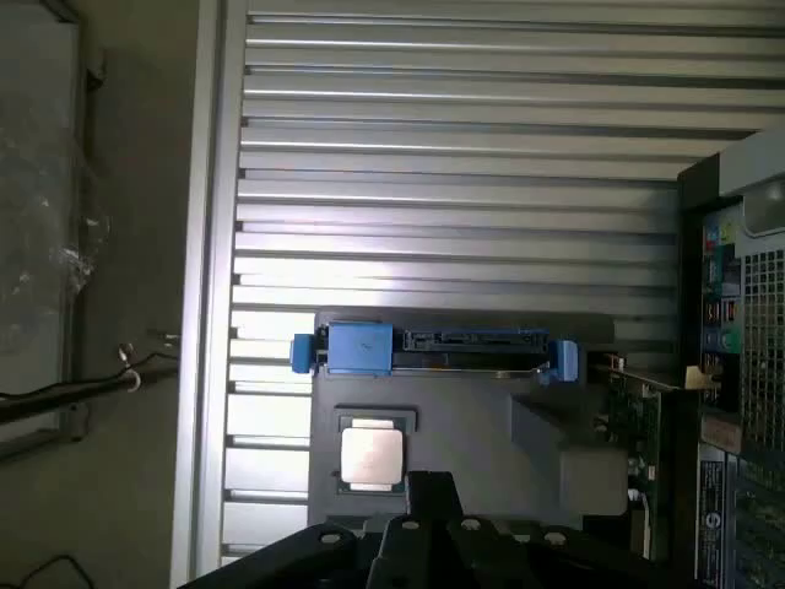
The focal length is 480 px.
the square silver processor chip at [372, 453] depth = 332 mm
the square silver processor chip at [372, 453] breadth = 42 mm
